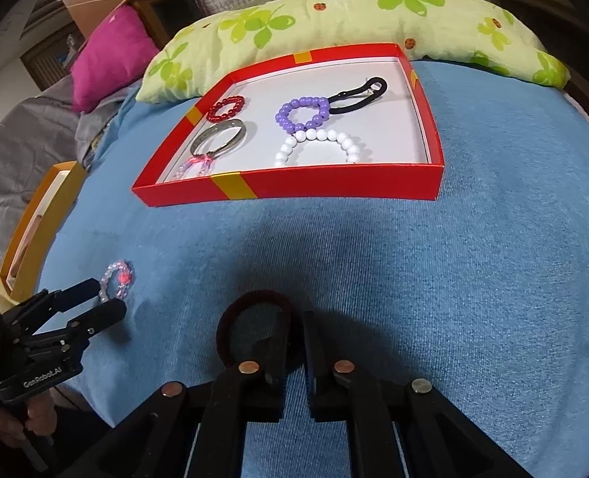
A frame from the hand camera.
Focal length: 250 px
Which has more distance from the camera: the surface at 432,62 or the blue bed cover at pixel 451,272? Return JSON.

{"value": "surface at 432,62"}

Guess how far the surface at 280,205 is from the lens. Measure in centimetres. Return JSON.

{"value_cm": 17.3}

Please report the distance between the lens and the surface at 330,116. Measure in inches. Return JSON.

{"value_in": 8.3}

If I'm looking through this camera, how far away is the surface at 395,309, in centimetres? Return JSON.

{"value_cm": 11.4}

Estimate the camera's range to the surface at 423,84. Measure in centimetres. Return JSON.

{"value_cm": 21.9}

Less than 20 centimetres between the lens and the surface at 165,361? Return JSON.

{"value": true}

